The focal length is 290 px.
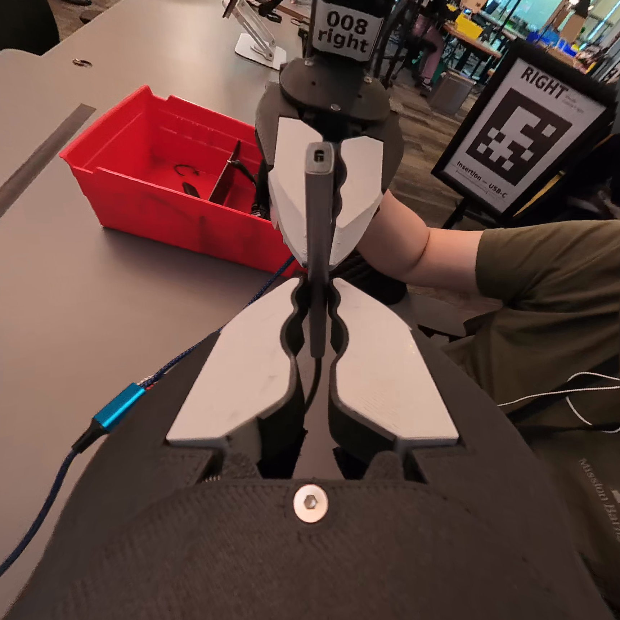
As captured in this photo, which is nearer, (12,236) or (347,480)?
(347,480)

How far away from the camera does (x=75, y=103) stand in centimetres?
51.4

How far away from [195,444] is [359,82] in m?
0.23

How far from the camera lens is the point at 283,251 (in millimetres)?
395

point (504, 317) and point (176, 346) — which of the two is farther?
point (504, 317)

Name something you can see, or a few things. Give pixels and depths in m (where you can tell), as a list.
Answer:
- grey hub [318,240]: 0.102 m
- desk [86,292]: 0.343 m
- red bin [161,188]

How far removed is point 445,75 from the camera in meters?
3.31

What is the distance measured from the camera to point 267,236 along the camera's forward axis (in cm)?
37.1

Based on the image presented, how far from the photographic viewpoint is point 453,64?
152.90 inches

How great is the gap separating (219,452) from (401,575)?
4.0 centimetres

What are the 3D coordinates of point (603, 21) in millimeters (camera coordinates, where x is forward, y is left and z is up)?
(4065, -4395, 4331)

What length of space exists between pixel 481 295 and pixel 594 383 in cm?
17.1

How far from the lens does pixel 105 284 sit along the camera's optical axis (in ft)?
1.16

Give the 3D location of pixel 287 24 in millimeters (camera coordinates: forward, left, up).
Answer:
(1276, 103, 1293)

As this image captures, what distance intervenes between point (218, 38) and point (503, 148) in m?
0.97

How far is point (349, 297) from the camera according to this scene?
0.11m

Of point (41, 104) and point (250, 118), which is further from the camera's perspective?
point (250, 118)

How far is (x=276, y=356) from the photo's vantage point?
8.6 cm
